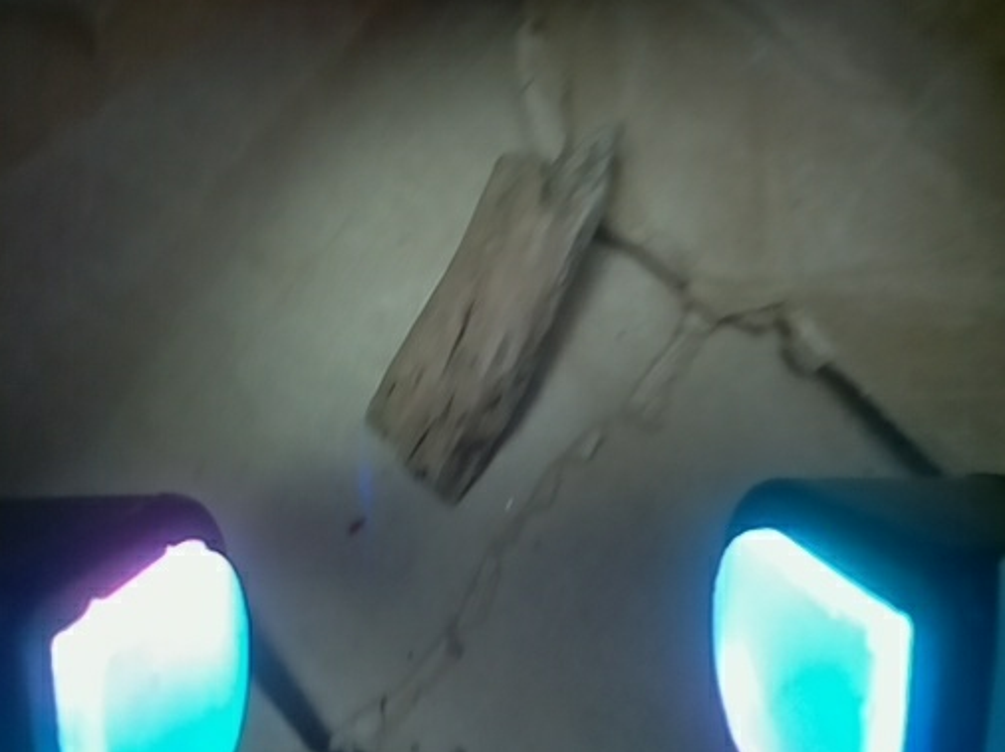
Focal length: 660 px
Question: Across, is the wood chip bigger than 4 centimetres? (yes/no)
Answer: No

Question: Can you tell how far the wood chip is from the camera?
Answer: ~10.5 centimetres

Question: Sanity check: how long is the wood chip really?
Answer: ~6.2 centimetres

